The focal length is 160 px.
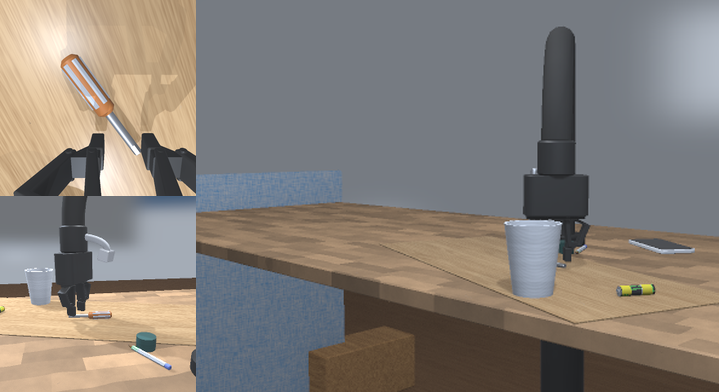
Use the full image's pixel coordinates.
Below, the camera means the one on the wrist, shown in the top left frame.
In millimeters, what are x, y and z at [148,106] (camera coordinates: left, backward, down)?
(-45, -137, 8)

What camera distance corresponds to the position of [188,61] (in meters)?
0.126

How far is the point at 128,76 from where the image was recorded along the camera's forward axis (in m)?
0.133

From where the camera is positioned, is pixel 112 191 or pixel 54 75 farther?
pixel 112 191

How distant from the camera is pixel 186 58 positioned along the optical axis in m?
0.125

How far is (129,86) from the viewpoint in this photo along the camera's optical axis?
0.135 metres

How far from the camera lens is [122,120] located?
0.142 metres

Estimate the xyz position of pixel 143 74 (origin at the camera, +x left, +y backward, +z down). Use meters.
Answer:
(-0.039, -0.132, -0.020)

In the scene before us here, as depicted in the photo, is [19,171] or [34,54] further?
[19,171]

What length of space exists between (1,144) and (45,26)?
11.6cm

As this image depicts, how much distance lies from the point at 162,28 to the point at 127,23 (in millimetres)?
29

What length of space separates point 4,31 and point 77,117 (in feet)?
0.302

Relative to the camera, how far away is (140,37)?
0.125 metres

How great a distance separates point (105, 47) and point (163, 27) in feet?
0.161

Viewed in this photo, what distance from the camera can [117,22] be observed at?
0.409 ft

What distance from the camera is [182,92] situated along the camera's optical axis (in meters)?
0.132

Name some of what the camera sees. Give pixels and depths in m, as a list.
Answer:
- screwdriver (95, 95): 0.122 m
